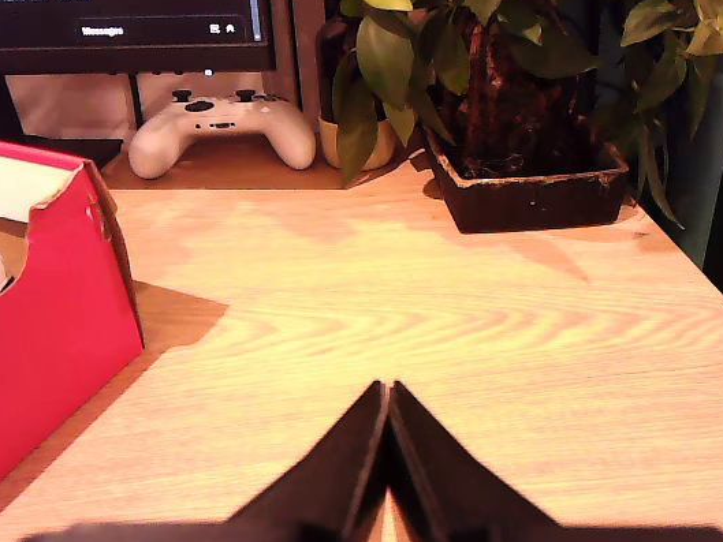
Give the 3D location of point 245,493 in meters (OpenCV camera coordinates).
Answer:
(-0.049, 0.095, 0.268)

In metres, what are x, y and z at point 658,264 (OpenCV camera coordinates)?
(0.194, -0.004, 0.404)

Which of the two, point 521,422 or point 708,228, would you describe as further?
point 708,228

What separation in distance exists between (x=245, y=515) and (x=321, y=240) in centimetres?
37.3

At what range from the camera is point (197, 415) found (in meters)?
0.31

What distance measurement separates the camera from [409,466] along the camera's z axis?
0.10 m

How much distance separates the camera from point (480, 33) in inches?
16.58

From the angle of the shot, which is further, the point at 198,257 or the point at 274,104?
the point at 274,104

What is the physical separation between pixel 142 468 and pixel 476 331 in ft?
0.61

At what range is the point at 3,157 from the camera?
298 millimetres

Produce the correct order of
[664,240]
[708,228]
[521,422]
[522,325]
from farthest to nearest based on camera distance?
[708,228] > [664,240] > [522,325] > [521,422]

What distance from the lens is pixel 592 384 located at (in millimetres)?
314

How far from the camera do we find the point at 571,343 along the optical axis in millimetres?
341

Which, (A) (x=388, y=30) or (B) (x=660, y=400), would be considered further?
(A) (x=388, y=30)

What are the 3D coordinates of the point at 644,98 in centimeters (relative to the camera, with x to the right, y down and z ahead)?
(17.8, -10.9, 38.9)

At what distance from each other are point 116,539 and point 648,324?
1.145ft

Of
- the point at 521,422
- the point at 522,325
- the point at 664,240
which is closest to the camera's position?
the point at 521,422

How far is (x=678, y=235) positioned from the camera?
511mm

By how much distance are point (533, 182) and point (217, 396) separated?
0.25 metres

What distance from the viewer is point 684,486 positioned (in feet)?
0.86

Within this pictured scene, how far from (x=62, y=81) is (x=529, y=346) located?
1.617 feet

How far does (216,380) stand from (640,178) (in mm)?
332

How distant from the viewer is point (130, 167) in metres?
0.57
